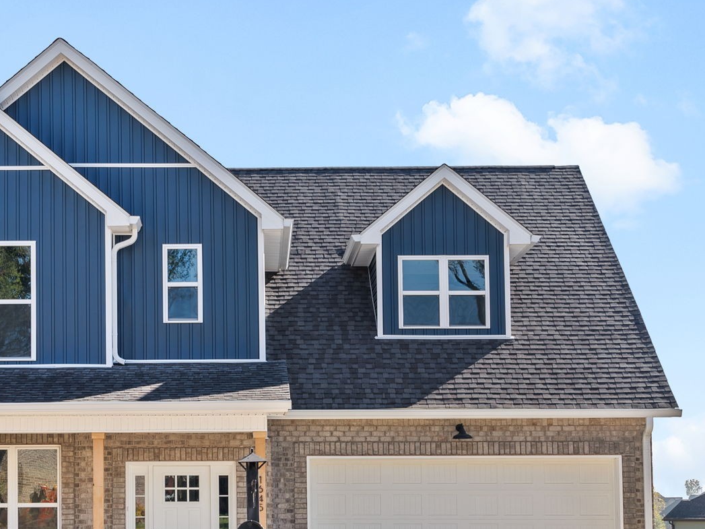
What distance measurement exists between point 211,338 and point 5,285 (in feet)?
10.7

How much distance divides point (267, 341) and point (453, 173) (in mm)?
4088

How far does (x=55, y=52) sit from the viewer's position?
794 inches

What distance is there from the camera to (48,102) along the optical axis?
66.5 feet

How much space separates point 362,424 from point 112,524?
13.4 ft

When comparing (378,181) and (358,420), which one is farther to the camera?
(378,181)

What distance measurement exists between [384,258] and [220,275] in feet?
9.60

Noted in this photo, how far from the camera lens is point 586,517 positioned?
65.5 feet

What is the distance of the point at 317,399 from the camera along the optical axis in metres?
19.4

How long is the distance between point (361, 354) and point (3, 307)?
18.7 feet

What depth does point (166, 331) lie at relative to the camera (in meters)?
19.5

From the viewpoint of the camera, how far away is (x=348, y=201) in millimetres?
24199

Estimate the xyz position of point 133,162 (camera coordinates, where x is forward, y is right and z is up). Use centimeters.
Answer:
(2011, -347, 162)

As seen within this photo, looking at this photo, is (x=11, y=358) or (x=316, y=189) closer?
(x=11, y=358)

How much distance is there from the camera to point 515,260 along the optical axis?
22720 mm

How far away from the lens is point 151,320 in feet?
64.0

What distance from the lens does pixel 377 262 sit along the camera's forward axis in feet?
69.7

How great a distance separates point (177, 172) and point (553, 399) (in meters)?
6.83

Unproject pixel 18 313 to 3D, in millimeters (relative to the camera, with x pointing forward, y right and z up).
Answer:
(18964, -5057, -736)

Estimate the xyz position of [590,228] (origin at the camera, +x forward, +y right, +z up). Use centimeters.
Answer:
(2402, 438, 65)
